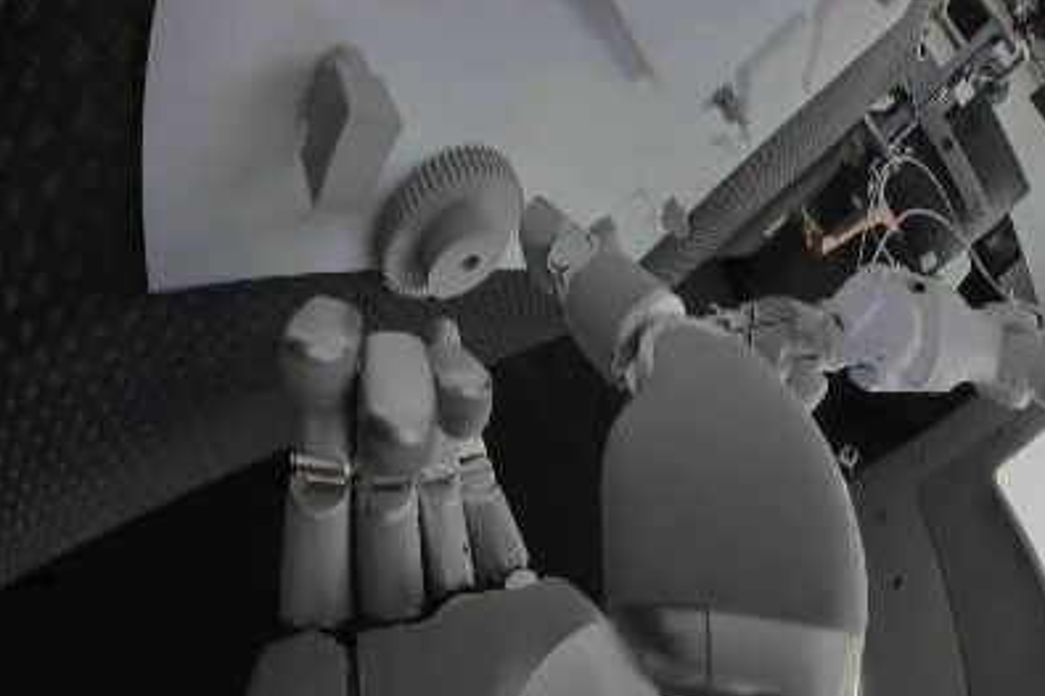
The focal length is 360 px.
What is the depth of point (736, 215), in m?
0.526
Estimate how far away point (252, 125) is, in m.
0.060
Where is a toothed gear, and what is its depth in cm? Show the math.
Pixel: (443, 231)
Edges: (388, 285), (510, 164)
Apparent span = sqrt((510 - 388)^2 + (285 - 164)^2) = 172 px
Physical span: about 5.7 cm
Depth = focal length * physical span / apparent span = 360 * 5.7 / 172 = 11.9 cm
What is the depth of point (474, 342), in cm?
29.5
